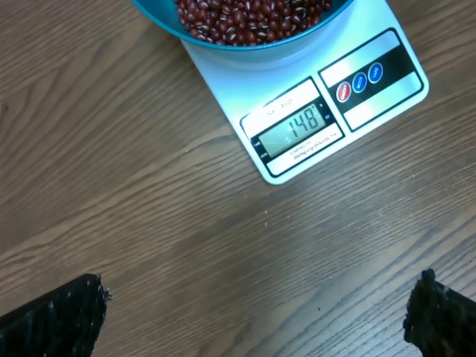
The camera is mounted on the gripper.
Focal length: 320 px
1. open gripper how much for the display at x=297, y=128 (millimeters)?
Approximately 21 millimeters.
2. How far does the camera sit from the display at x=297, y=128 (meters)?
Approximately 0.259 meters.
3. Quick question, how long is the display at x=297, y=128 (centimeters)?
Approximately 5.1 centimeters.
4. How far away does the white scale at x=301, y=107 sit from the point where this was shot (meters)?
Approximately 0.256 meters.
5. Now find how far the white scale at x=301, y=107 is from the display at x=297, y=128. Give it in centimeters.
Approximately 1.7 centimeters.
